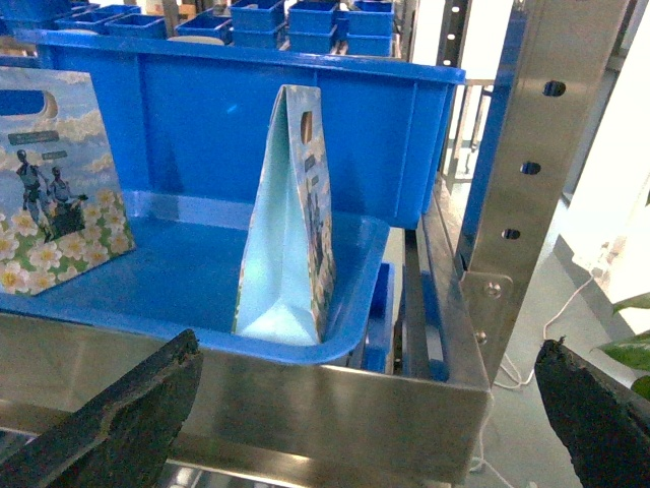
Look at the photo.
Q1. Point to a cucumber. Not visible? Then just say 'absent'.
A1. absent

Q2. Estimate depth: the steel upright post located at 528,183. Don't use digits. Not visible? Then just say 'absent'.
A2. twenty-seven centimetres

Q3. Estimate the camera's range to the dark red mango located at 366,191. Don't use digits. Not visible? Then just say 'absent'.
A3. absent

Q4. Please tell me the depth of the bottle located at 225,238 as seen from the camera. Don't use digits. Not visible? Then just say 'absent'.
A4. absent

